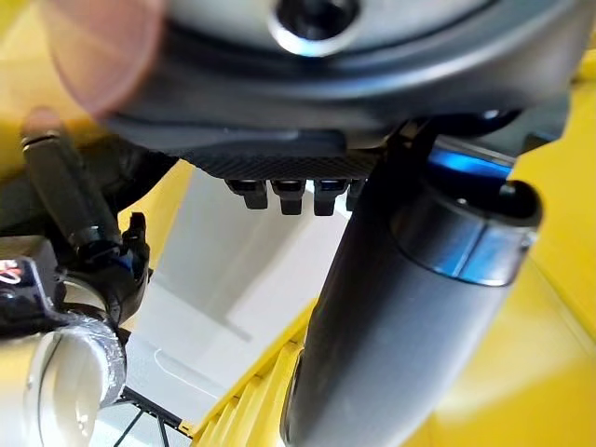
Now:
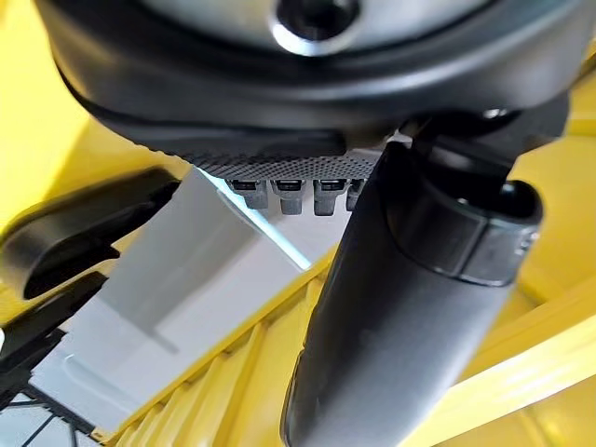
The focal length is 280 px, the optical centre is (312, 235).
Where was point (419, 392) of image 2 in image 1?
moved
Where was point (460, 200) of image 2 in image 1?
on the gripper
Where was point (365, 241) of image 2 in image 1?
on the gripper
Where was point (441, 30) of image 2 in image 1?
on the gripper
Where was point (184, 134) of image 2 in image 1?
on the gripper
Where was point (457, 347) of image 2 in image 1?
on the gripper
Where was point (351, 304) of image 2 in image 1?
on the gripper
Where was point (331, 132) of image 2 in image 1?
on the gripper
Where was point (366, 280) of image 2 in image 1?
on the gripper
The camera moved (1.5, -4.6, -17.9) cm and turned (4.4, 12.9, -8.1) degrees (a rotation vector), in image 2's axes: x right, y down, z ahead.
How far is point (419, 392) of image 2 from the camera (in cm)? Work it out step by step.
In image 1: it moved, so can't triangulate
Depth: about 6.7 cm
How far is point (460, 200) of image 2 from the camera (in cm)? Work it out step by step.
In image 1: it moves with the camera, so can't triangulate
Depth: about 4.9 cm
